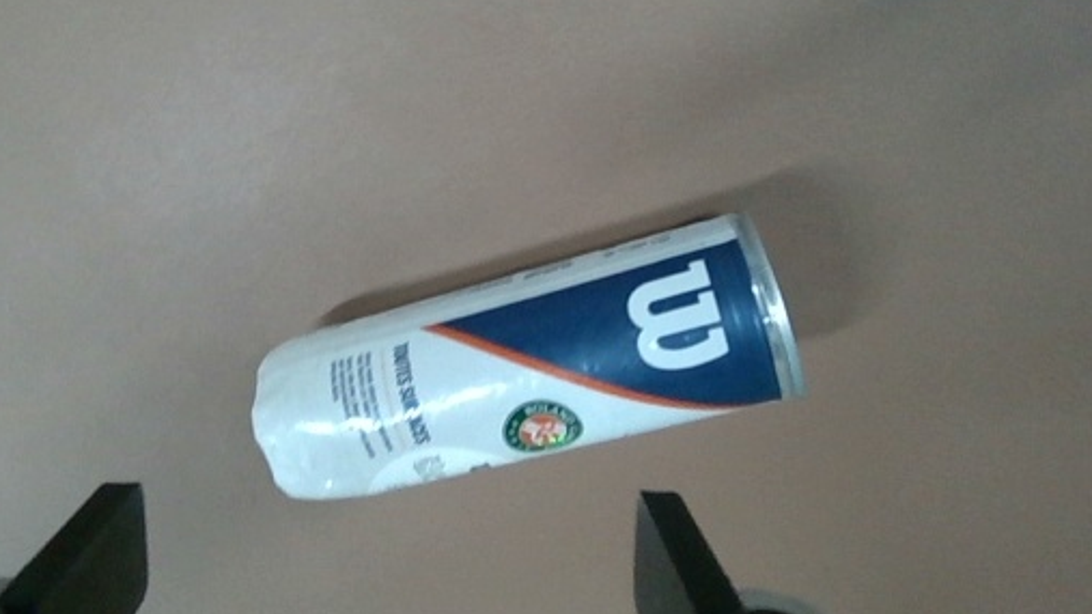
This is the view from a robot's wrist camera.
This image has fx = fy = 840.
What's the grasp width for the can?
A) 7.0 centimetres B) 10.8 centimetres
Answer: A
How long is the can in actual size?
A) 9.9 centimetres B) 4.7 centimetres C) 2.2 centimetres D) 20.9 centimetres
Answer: D
